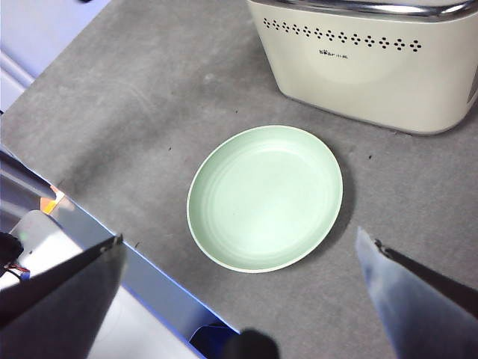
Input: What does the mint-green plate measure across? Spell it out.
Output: eight inches
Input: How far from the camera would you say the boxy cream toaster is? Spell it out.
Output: twelve inches
